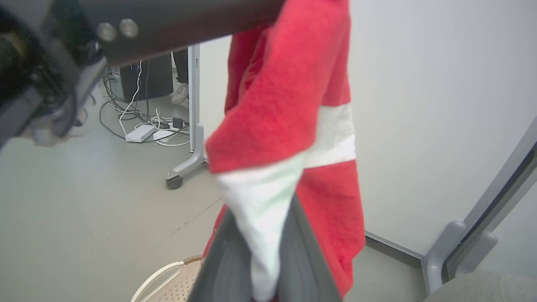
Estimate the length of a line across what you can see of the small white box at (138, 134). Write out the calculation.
True span ≈ 17.5 cm
Endpoints: (129, 142), (152, 125)
Apparent span = √((152 − 129)² + (142 − 125)²) = 29 px
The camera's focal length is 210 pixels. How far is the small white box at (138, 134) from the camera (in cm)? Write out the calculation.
Depth = focal length × true span / apparent span = 210 × 17.5 / 29 = 126.7 cm
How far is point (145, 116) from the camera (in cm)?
143.2
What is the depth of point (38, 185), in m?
0.77
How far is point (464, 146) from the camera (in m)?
0.49
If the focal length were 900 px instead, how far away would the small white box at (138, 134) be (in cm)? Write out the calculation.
Depth = focal length × true span / apparent span = 900 × 17.5 / 29 = 543.1 cm
